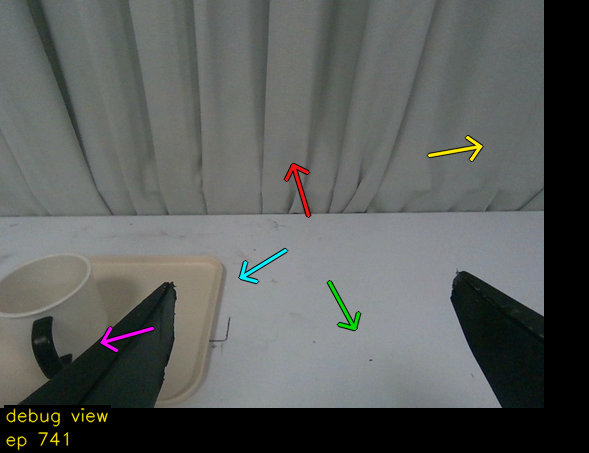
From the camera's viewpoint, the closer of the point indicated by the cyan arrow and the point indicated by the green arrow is the point indicated by the green arrow.
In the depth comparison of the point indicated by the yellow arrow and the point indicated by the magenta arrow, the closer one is the point indicated by the magenta arrow.
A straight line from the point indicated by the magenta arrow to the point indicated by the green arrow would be 0.383 metres long.
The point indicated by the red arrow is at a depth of 0.552 metres.
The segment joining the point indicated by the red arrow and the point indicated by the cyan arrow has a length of 0.198 metres.
